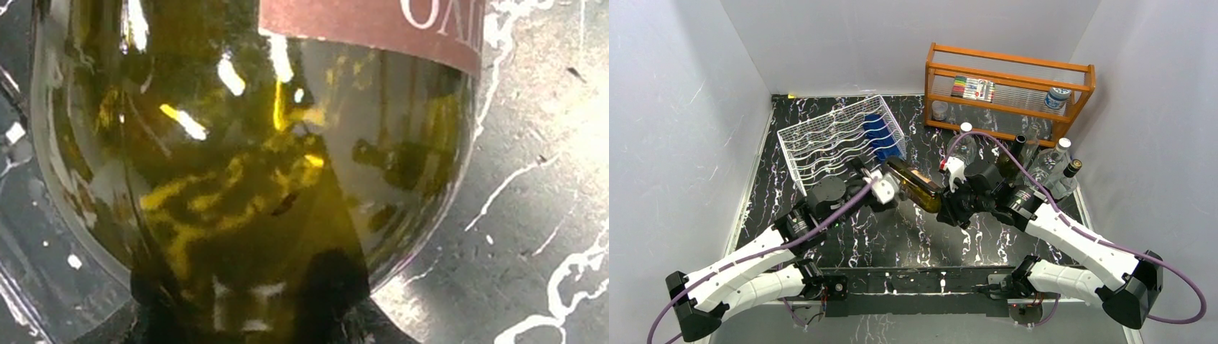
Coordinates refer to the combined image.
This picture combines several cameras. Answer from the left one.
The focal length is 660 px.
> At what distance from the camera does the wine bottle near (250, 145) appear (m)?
0.085m
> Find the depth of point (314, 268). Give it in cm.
9.4cm
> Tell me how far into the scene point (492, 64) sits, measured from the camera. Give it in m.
0.282m
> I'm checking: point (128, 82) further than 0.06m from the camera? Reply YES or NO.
YES
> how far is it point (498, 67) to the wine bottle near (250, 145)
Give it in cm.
21.9cm
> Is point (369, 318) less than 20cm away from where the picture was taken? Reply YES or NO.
YES
